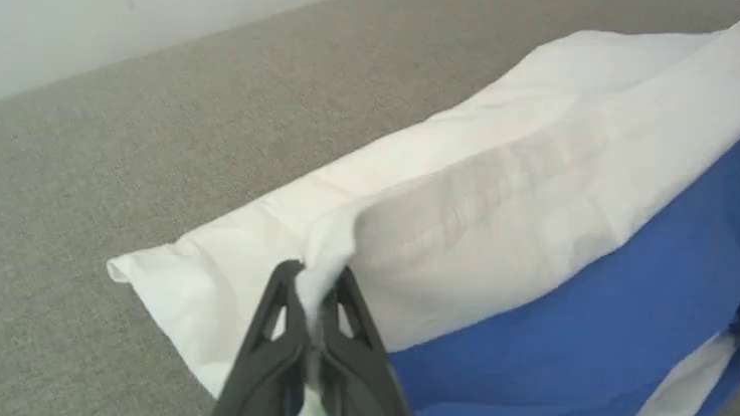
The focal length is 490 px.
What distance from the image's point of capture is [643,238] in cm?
23.8

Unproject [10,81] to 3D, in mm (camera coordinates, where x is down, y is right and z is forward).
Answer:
(-130, -370, 473)

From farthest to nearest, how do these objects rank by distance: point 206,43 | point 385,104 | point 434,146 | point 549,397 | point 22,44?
1. point 22,44
2. point 206,43
3. point 385,104
4. point 434,146
5. point 549,397

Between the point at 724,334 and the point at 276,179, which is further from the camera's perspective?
the point at 276,179

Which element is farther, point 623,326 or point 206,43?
point 206,43

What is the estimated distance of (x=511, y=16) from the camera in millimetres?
431

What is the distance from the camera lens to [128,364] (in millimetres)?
210

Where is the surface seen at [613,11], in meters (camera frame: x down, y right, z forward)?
(-0.174, 0.215, 0.450)

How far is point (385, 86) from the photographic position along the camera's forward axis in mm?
349

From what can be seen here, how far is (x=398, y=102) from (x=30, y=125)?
25.2 cm

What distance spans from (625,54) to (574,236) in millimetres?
151

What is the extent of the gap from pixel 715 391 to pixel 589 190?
0.100 meters

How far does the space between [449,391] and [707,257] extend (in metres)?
0.135

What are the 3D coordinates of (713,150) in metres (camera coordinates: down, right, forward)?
(-0.025, 0.147, 0.221)

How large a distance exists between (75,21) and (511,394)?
0.519 metres

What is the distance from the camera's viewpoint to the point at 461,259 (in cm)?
17.6

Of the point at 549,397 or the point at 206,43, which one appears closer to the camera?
the point at 549,397

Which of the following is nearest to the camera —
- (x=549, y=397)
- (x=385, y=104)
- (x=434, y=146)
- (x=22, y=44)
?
(x=549, y=397)

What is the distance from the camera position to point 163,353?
21.4 centimetres

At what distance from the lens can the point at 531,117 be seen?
28.4 cm

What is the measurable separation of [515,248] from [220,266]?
0.421 ft

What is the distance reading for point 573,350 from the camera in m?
0.216

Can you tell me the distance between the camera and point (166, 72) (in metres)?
0.360
